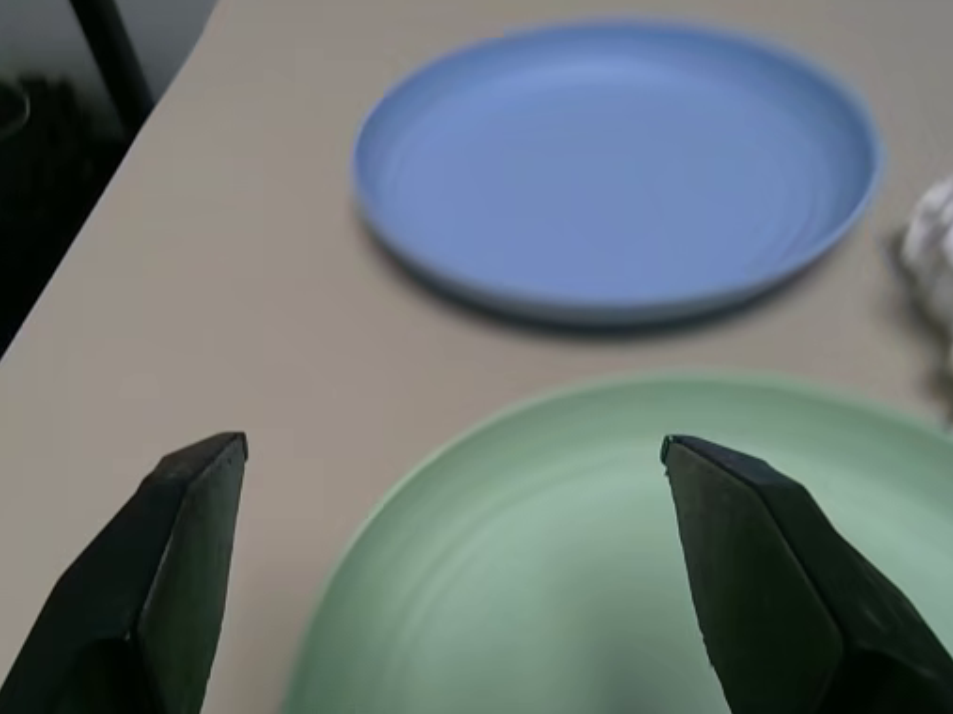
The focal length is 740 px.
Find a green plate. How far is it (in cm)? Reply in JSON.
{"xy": [506, 604], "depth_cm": 19.1}
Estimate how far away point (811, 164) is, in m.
0.271
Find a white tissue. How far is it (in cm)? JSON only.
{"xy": [944, 235], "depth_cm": 21.5}
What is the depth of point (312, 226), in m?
0.315
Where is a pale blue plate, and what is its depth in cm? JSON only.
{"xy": [615, 171], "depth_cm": 30.1}
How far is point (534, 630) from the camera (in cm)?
18.5
